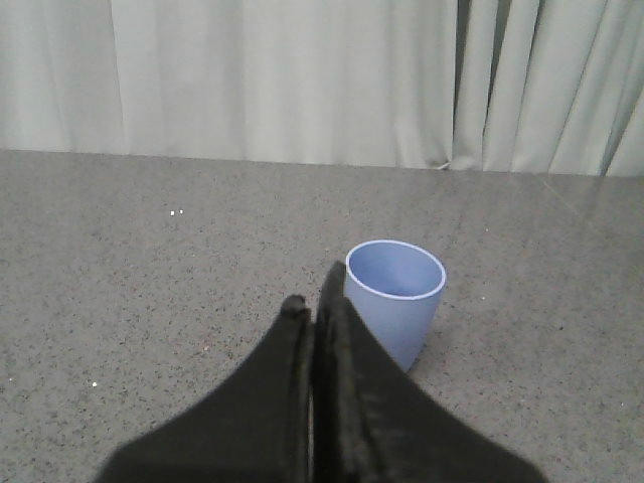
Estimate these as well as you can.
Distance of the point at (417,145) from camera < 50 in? yes
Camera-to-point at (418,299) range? 14.0 in
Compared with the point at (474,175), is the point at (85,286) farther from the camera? no
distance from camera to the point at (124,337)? 17.5 in
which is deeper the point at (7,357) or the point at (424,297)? the point at (7,357)
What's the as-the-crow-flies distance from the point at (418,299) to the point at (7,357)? 13.5 in
